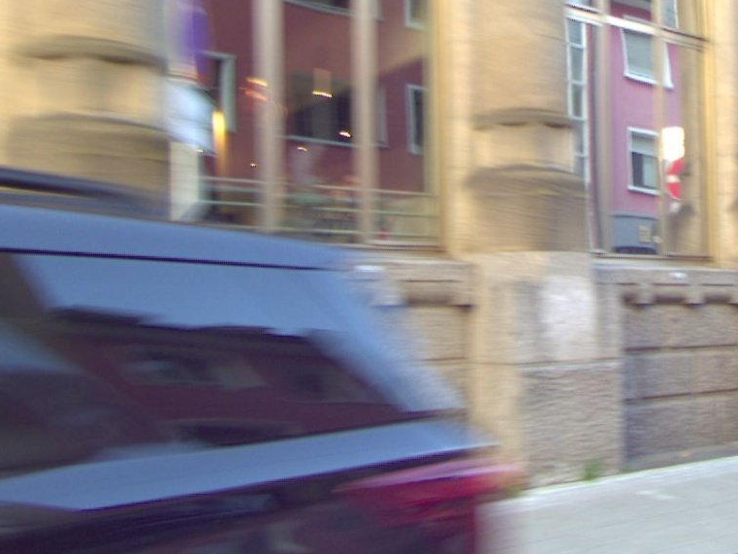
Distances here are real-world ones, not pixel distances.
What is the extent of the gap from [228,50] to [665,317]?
4.85m

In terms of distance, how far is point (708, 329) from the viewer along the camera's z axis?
9024mm

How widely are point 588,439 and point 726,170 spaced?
370 cm

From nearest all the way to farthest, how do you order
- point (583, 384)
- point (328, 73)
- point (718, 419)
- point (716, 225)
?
point (583, 384)
point (328, 73)
point (718, 419)
point (716, 225)

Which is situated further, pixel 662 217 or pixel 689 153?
pixel 689 153

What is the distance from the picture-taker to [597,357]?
7.55m

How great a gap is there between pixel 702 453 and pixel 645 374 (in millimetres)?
856

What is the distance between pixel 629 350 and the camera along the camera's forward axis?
8514 mm

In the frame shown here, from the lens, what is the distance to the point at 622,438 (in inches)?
301

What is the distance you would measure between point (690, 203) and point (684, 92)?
1.22 metres

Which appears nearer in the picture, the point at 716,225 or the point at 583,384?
the point at 583,384

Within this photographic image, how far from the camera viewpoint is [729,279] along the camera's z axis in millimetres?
9115

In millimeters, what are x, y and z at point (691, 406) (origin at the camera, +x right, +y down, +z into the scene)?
(3102, 1196, 8853)

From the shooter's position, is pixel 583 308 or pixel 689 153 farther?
pixel 689 153

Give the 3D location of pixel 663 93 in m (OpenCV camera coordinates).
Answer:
(2.97, -1.78, 9.37)

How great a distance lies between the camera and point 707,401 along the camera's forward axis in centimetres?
896

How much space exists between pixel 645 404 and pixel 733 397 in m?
1.25

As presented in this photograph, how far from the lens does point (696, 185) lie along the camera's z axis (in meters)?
9.89

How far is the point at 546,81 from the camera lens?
7.65m

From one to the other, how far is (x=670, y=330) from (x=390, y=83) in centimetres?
409

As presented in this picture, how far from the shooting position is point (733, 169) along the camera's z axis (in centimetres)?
949

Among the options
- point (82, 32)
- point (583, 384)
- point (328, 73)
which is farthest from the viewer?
point (328, 73)

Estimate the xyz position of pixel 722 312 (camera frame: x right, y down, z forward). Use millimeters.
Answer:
(3529, 338, 9142)
